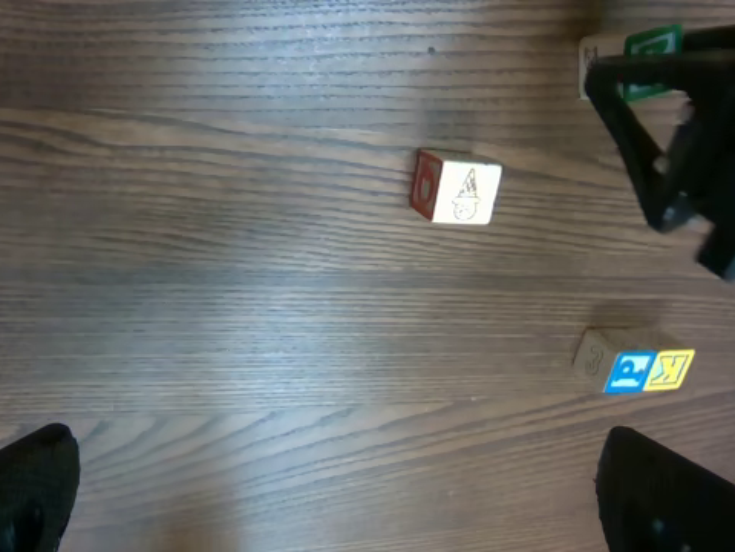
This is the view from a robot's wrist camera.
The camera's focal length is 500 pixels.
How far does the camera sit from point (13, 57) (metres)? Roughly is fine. Estimated at 0.19 metres.
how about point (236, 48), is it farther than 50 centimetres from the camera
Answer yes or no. no
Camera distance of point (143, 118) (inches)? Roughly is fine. About 8 inches from the camera.
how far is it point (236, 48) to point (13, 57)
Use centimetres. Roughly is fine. I get 9 centimetres.
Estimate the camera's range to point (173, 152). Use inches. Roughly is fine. The camera is 9 inches from point (173, 152).
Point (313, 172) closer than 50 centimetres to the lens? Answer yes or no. yes
